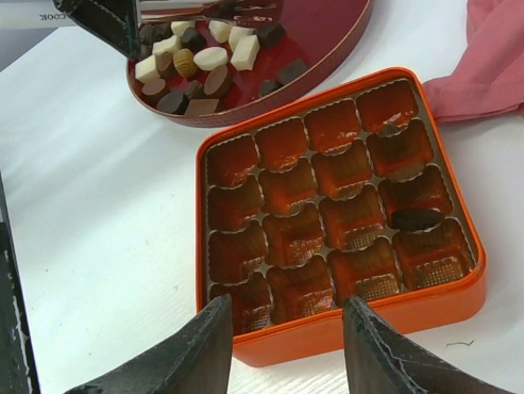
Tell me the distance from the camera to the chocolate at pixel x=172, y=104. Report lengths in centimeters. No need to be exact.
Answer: 48cm
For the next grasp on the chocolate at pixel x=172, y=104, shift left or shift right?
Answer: left
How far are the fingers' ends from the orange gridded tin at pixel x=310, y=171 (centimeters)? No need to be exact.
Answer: 22cm
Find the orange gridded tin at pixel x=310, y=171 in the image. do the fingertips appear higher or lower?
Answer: lower
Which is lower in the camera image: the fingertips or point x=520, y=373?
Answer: point x=520, y=373
